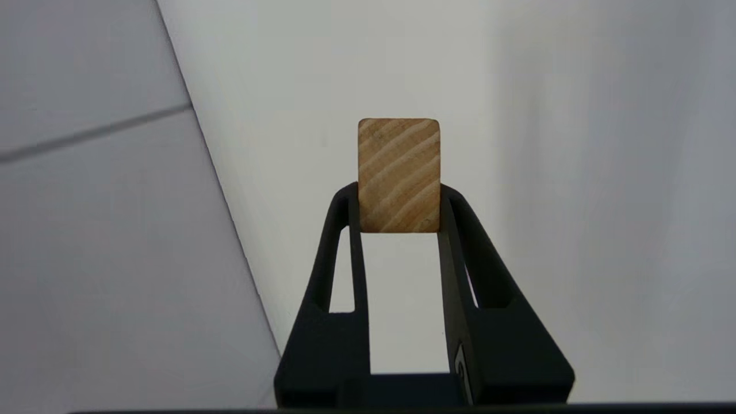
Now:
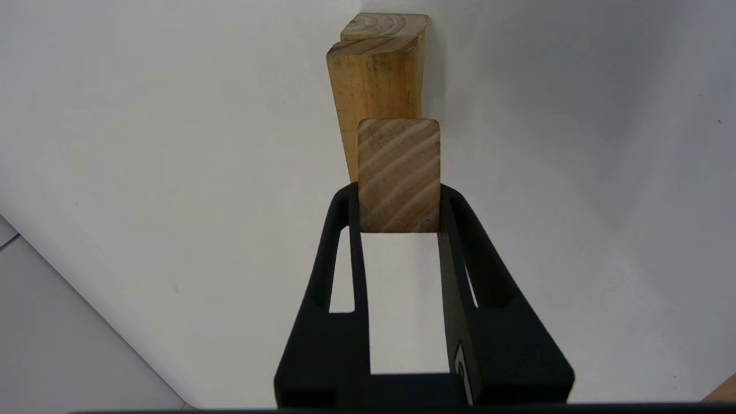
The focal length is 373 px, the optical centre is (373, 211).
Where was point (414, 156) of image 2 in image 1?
moved
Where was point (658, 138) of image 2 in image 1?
out of view
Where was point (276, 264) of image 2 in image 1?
[451, 49]
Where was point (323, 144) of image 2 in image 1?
out of view
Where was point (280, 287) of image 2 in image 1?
[448, 89]
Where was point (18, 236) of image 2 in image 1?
[192, 106]
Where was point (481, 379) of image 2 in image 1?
on the gripper
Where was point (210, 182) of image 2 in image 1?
out of view
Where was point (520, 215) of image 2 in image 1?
out of view
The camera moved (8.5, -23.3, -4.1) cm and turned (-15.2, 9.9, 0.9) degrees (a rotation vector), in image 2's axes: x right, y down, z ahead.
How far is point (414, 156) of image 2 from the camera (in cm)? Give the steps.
In image 1: it moved, so can't triangulate
Estimated depth ~ 10.7 cm
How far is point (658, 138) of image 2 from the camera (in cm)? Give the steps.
In image 1: out of view, so can't triangulate
Estimated depth ~ 15.4 cm
